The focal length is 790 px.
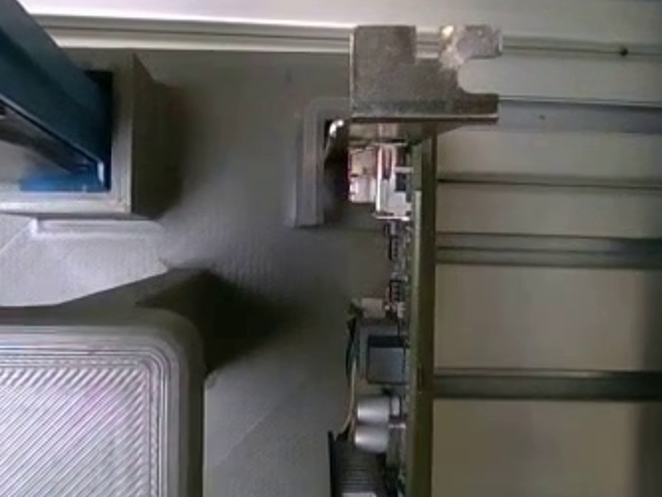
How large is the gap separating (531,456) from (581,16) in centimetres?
12.8

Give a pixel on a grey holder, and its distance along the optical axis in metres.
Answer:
[60,452], 0.077 metres

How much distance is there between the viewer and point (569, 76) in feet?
0.750

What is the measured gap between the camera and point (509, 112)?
0.227 m

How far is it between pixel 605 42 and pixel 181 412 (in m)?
0.193

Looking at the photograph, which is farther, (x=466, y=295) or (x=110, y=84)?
(x=466, y=295)

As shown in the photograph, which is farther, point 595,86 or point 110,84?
point 595,86

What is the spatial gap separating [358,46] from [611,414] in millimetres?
168

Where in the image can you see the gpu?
(402, 334)

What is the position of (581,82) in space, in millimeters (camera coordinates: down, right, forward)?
(-48, 72, 229)

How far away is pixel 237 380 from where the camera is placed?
21.5 centimetres

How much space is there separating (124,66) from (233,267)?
0.210ft

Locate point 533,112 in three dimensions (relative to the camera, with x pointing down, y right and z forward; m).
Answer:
(-0.039, 0.058, 0.228)

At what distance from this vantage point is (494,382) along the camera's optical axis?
22.8 cm

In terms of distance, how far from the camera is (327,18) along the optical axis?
0.224 m

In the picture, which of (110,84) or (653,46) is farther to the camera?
(653,46)

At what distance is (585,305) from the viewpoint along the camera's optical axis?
229 mm

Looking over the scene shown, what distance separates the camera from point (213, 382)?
0.215 meters

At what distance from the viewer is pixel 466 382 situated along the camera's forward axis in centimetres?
22.7
